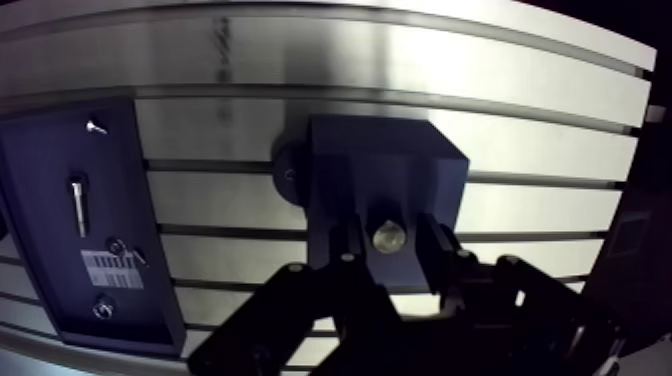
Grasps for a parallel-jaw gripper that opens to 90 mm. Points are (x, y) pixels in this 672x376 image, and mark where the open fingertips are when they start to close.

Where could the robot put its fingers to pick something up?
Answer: [[65, 202], [100, 209]]

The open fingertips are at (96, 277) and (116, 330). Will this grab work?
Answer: No

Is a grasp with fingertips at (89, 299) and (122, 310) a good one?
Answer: Yes

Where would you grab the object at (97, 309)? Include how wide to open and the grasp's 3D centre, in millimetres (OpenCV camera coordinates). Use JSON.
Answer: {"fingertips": [[78, 302], [136, 306]], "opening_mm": 61, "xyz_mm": [-184, 96, 281]}

